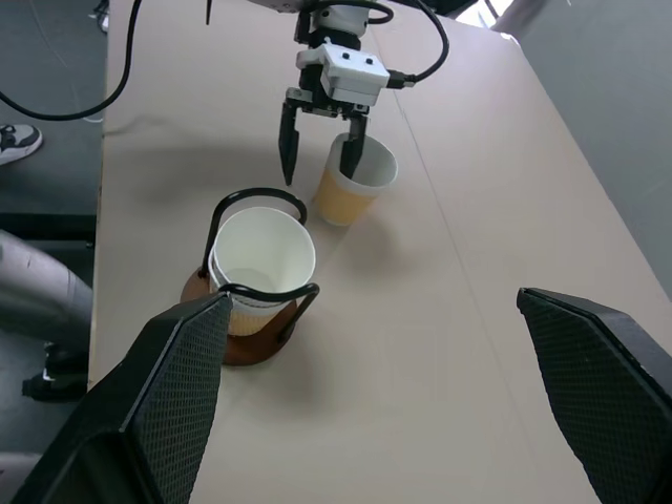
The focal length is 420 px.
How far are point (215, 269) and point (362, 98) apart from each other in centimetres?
18.0

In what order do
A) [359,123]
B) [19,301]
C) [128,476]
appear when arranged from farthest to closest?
[19,301] > [359,123] > [128,476]

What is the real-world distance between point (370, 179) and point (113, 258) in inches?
10.11

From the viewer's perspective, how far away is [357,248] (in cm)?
45.3

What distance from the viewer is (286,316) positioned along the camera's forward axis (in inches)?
14.88

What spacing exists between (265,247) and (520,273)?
36.1 centimetres

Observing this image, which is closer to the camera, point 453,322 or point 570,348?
point 570,348

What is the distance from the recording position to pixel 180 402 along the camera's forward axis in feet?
0.237

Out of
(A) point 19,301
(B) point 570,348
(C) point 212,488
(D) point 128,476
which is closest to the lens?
(D) point 128,476

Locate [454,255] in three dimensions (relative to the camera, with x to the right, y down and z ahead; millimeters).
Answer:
(146, 2, 505)

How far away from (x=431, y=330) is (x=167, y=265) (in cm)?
26.9

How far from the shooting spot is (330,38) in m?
0.347

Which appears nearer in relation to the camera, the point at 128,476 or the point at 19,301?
the point at 128,476

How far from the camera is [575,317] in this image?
81mm

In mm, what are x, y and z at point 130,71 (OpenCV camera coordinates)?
(-221, -199, 451)

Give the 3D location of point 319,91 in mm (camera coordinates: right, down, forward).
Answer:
(-11, -136, 350)

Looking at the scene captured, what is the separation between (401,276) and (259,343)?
0.178 m

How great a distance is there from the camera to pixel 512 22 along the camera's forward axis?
1.110 m

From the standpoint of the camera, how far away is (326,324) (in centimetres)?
39.6

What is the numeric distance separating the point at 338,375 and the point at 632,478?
0.323 m

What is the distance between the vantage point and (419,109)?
1.998ft

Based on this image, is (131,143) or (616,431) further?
(131,143)

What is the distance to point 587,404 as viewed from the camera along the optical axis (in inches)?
3.04
